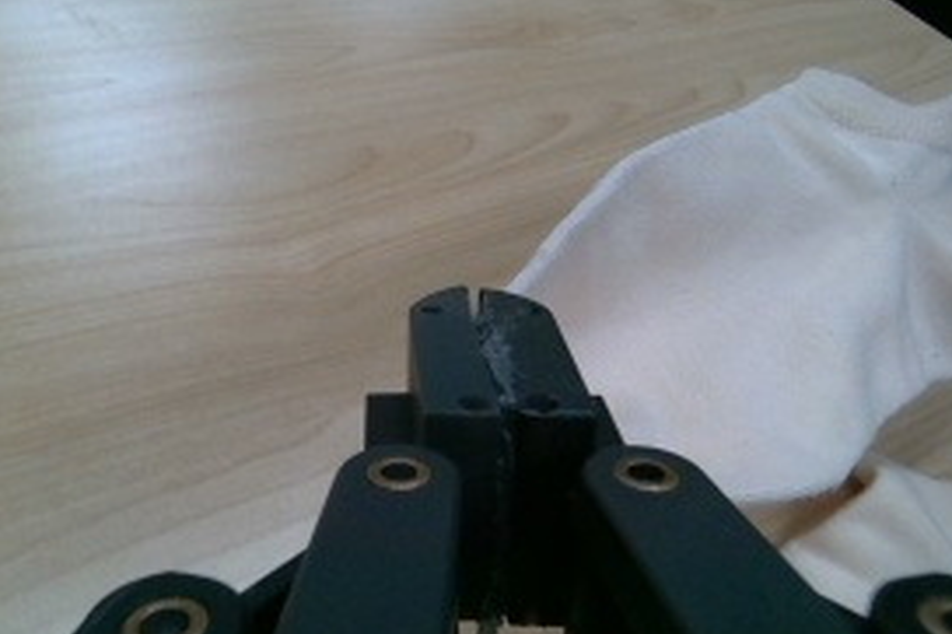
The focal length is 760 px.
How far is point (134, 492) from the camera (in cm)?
17.1
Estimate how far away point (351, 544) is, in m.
0.065
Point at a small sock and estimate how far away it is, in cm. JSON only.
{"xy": [778, 274], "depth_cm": 16.9}
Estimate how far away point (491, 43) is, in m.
0.336
